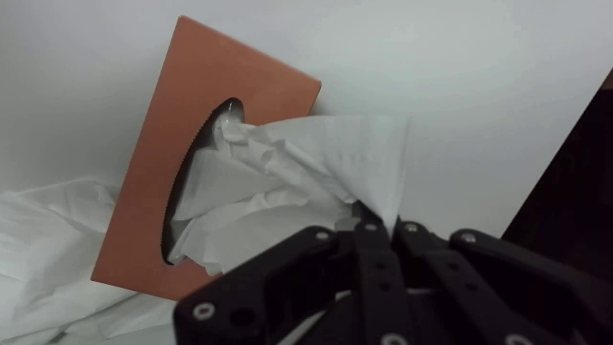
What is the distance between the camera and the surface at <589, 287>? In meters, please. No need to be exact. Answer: 0.10 m
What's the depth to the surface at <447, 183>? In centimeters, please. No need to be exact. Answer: 49 cm
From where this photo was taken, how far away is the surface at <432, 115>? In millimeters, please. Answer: 449 mm
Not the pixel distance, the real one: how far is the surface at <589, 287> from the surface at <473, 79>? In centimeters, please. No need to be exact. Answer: 40 cm
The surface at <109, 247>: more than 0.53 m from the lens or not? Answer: no
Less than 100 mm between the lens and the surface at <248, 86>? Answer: no
